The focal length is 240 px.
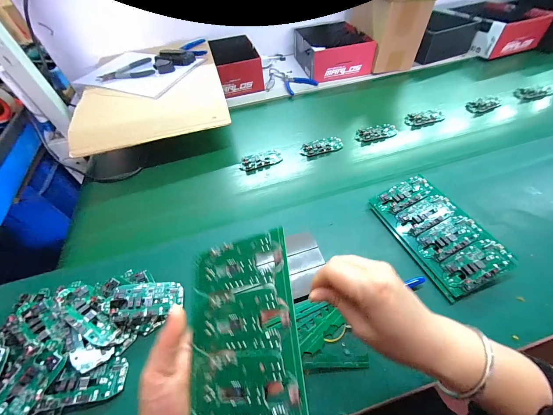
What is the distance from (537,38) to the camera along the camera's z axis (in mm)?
710

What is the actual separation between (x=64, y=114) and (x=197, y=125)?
14.53 inches

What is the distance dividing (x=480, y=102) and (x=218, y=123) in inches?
24.92

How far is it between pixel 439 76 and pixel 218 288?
875 mm

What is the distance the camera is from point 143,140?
530 millimetres

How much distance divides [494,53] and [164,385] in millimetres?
1092

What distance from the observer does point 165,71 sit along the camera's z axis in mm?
630

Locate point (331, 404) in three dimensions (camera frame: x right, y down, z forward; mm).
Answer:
(63, 226, 280)

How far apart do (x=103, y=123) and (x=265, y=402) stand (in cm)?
60.9

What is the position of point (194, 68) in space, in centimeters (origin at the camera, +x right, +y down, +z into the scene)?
(-21.7, -37.1, 65.3)

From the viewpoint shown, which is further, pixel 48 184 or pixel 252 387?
pixel 48 184

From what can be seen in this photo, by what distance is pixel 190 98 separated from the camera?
0.562 m

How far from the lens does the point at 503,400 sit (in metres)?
0.201

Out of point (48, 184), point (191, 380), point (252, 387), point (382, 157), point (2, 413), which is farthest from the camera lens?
point (48, 184)

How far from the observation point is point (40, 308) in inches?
13.10

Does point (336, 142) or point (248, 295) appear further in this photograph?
point (336, 142)

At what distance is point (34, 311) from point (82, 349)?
90 millimetres

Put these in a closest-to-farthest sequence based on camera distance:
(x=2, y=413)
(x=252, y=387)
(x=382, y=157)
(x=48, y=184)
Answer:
(x=252, y=387) < (x=2, y=413) < (x=382, y=157) < (x=48, y=184)

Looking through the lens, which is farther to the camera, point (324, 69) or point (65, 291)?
point (324, 69)

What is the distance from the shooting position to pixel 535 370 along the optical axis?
0.661ft

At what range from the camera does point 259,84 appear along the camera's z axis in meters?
0.720

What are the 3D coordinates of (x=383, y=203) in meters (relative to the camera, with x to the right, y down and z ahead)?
(0.189, -0.007, 0.429)

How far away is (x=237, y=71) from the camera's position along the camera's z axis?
27.51 inches
